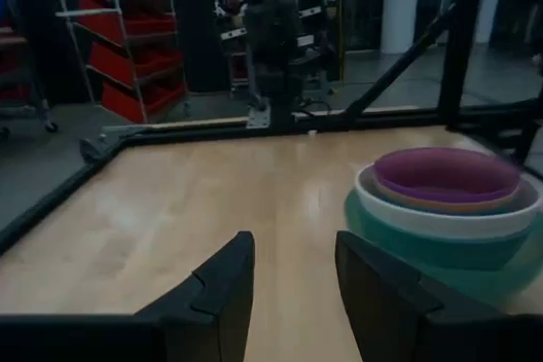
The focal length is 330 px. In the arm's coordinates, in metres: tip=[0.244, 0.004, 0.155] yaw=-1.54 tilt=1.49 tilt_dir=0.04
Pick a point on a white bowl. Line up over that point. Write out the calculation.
White bowl: at (442, 218)
Spot straight below the gripper: below the picture
Error right in the picture ≈ 0.111 m
Error up in the picture ≈ 0.118 m
Picture right, in the arm's axes = (cos(yaw), sin(yaw)) = (cos(-1.54), sin(-1.54)) = (0.031, -1.000)
Picture up, in the arm's axes = (-sin(yaw), cos(yaw)) = (1.000, 0.031)
Move = error right × picture right + error up × picture up = 0.111 × (0.031, -1.000) + 0.118 × (1.000, 0.031) = (0.121, -0.107) m
Goal = tip + move = (0.244, 0.004) + (0.121, -0.107) = (0.365, -0.103) m
Length of the move = √(0.121² + (-0.107)²) = 0.162 m
Lined up before the move (within 0.02 m)? 0.162 ≥ 0.02, so no
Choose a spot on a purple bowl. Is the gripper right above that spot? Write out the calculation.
Purple bowl: at (447, 172)
Spot straight below the gripper: below the picture
Error right in the picture ≈ 0.166 m
Error up in the picture ≈ 0.221 m
Picture right, in the arm's axes = (cos(yaw), sin(yaw)) = (cos(-1.54), sin(-1.54)) = (0.031, -1.000)
Picture up, in the arm's axes = (-sin(yaw), cos(yaw)) = (1.000, 0.031)
Move = error right × picture right + error up × picture up = 0.166 × (0.031, -1.000) + 0.221 × (1.000, 0.031) = (0.226, -0.159) m
Goal = tip + move = (0.244, 0.004) + (0.226, -0.159) = (0.470, -0.155) m
Length of the move = √(0.226² + (-0.159)²) = 0.276 m
Lined up (within 0.02 m)? 0.276 ≥ 0.02, so no
